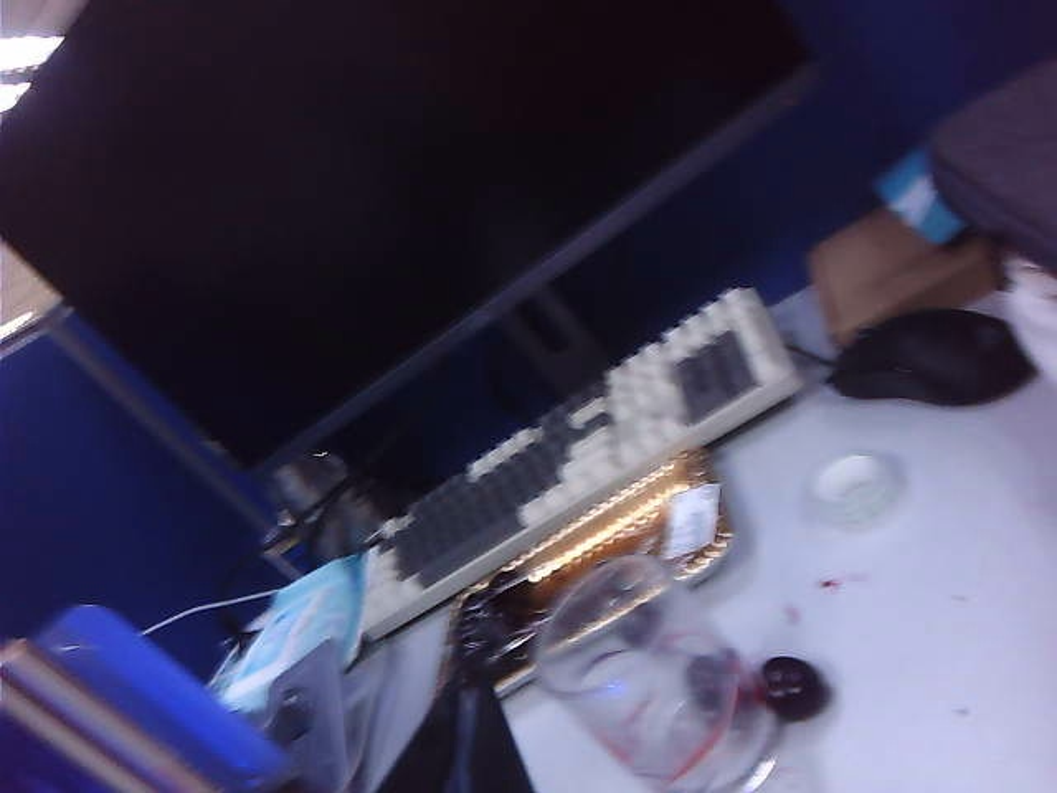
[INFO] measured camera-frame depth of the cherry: 33.5 cm.
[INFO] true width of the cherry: 2.9 cm.
